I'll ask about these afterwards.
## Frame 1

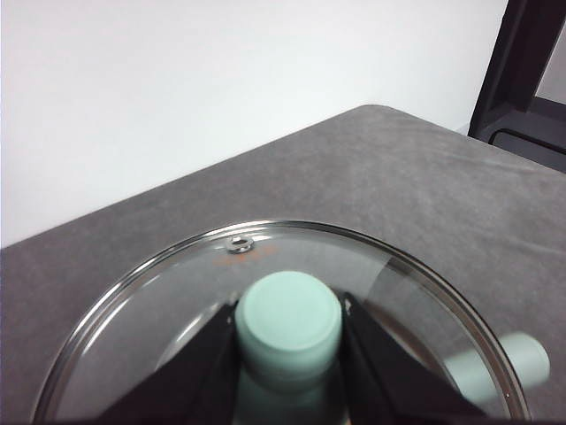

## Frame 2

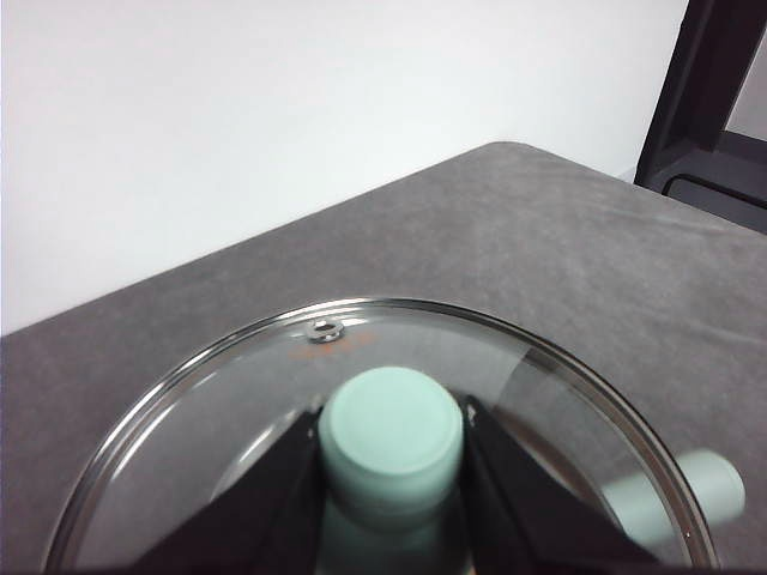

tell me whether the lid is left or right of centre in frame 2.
Left.

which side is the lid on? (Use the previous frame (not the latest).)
Left.

